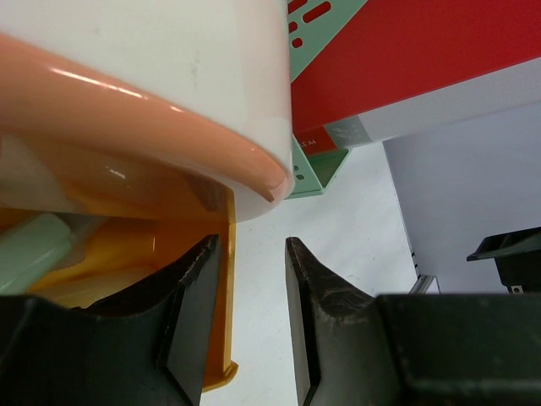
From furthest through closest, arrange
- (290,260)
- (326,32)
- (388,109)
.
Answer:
1. (388,109)
2. (326,32)
3. (290,260)

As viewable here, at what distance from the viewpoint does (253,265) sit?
395mm

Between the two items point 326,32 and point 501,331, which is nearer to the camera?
point 501,331

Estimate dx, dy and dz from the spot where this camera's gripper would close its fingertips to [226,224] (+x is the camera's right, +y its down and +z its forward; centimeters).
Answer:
(-1.3, -0.8, 1.3)

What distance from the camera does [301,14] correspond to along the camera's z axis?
0.791ft

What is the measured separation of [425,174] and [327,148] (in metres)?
0.41

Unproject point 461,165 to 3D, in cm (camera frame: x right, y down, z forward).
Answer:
(39.0, -8.1, 65.2)

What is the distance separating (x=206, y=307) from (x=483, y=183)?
0.69 meters

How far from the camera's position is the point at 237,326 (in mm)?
369

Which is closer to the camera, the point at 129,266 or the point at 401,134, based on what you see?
the point at 129,266

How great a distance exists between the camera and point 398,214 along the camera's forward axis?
685 mm

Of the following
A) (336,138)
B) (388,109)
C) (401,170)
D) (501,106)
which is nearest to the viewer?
(501,106)

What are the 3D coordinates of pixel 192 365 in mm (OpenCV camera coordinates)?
(-21, 47, 98)

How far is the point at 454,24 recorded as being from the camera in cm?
23.3

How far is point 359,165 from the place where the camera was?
1.935 ft

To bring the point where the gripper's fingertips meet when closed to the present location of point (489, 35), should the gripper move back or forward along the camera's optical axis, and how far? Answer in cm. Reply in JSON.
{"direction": "forward", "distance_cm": 8.1}

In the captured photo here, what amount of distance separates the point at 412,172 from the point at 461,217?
13.9cm

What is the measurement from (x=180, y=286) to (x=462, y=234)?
0.76 meters

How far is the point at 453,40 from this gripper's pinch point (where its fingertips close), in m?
0.22

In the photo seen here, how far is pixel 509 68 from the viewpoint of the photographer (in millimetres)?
243

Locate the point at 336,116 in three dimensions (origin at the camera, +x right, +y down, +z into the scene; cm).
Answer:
(7.4, -9.2, 34.0)

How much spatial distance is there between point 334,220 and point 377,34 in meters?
0.31

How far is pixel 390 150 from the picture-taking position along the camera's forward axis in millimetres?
723

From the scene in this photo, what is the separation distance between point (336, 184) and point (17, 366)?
52.1 cm

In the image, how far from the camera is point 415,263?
2.592ft

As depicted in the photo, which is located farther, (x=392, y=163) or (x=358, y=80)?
(x=392, y=163)

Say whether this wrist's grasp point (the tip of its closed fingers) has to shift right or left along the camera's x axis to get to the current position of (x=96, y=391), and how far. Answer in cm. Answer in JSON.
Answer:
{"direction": "left", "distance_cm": 2.1}
